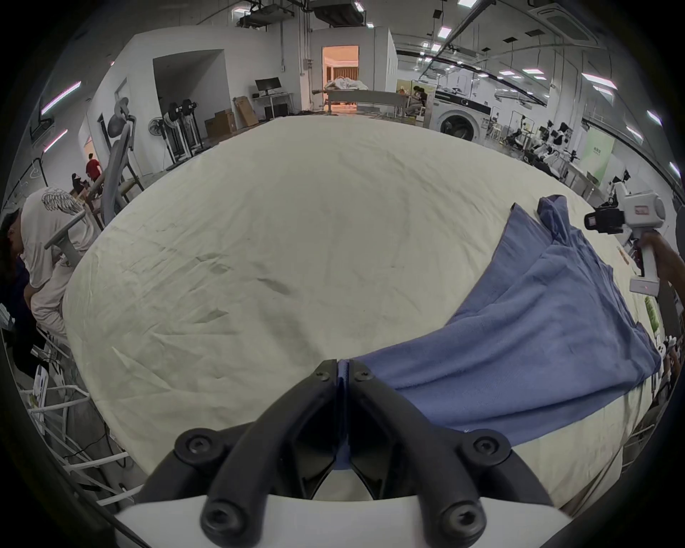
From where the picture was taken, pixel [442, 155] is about 432 mm away.
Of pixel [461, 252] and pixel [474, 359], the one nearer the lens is pixel [474, 359].
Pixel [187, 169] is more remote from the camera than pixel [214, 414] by 267 mm.
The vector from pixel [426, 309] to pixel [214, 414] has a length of 184 mm.
